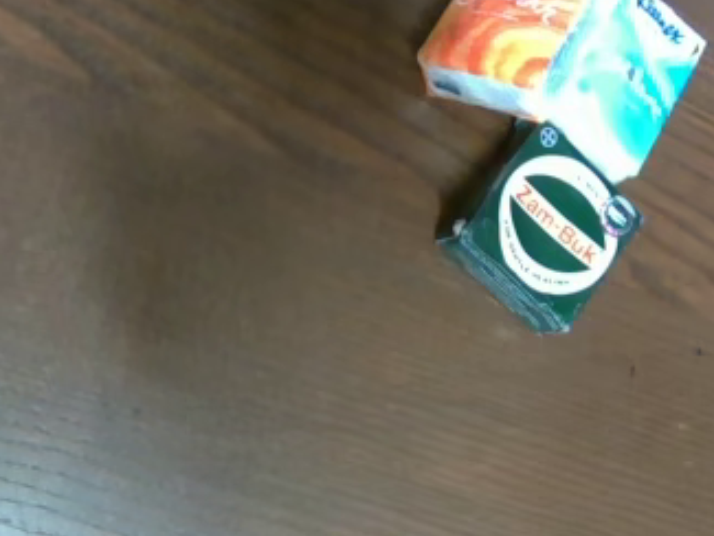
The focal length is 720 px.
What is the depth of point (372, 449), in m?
0.291
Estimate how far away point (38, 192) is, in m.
0.256
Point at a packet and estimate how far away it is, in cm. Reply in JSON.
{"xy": [539, 240], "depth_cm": 28.4}
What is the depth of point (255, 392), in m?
0.278
